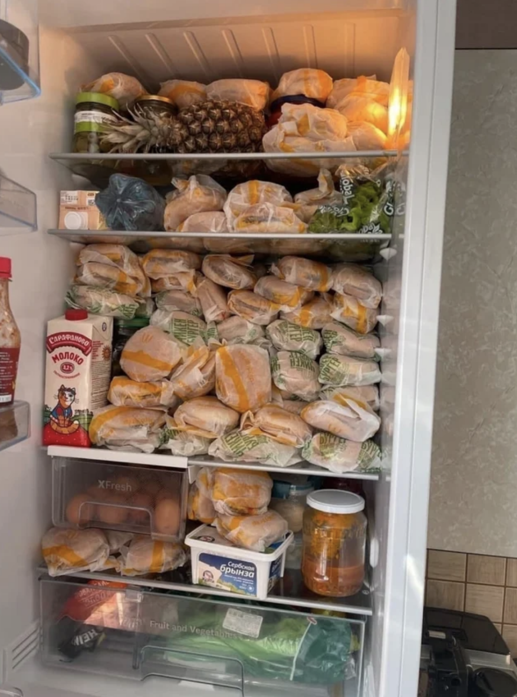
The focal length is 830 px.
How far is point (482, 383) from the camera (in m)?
1.51
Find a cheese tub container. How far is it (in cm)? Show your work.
Position in the image: (235, 564)
Opposite edges: (184, 543), (282, 573)
Apparent size = sqrt((282 - 184)^2 + (573 - 543)^2) = 102 px
Real size: about 15.9 cm
Distance = focal length * real size / apparent size = 830 * 15.9 / 102 = 129.4 cm
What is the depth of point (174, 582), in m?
1.32
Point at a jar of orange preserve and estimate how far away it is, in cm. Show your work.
Position in the image: (334, 543)
Opposite edges: (334, 490), (334, 596)
Apparent size = 596 - 490 = 106 px
Real size: about 16.4 cm
Distance = focal length * real size / apparent size = 830 * 16.4 / 106 = 128.4 cm
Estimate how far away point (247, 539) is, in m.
1.27
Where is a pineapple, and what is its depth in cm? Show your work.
Position in the image: (191, 130)
Opposite edges: (104, 136), (265, 125)
Apparent size = sqrt((265 - 104)^2 + (136 - 125)^2) = 161 px
Real size: about 25.5 cm
Distance = focal length * real size / apparent size = 830 * 25.5 / 161 = 131.5 cm
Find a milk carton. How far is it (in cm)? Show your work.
Position in the image: (75, 375)
Opposite edges: (64, 444), (85, 311)
Apparent size = sqrt((85 - 64)^2 + (444 - 311)^2) = 135 px
Real size: about 21.5 cm
Distance = focal length * real size / apparent size = 830 * 21.5 / 135 = 132.2 cm
